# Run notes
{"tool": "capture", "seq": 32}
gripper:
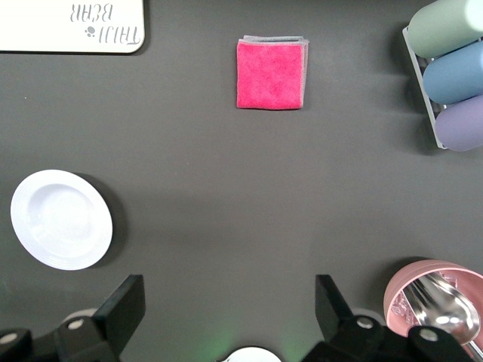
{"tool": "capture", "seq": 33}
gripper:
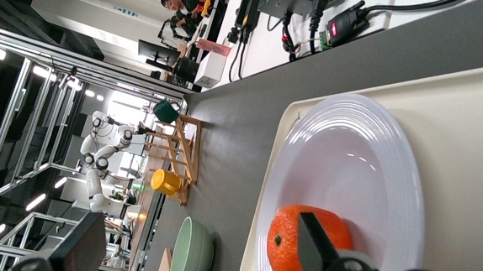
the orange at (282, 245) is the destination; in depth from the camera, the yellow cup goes closer
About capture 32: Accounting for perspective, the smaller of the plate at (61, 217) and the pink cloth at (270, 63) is the pink cloth.
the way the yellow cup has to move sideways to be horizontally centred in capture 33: right.
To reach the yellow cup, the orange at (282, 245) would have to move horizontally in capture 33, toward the left.
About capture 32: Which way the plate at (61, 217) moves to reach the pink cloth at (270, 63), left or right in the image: right.
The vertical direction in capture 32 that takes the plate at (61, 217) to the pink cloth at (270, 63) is up.
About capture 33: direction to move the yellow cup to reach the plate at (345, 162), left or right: right
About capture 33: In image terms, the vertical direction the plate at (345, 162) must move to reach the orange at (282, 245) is down.
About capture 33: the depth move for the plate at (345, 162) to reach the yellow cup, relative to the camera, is farther
